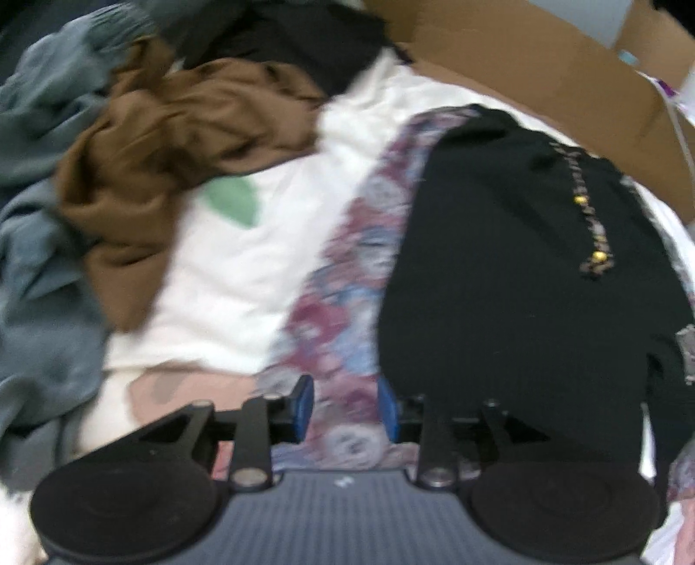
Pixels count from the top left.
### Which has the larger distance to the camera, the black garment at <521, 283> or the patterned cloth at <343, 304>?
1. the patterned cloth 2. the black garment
2.

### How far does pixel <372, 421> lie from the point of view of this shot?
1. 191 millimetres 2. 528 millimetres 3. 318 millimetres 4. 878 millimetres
1.

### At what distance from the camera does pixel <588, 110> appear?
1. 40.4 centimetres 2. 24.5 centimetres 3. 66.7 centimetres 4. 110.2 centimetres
1.

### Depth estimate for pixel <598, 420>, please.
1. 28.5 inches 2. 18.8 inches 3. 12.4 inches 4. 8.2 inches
4.

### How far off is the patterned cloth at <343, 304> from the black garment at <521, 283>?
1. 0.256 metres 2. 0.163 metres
2.

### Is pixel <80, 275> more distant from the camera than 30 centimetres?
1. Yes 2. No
2.

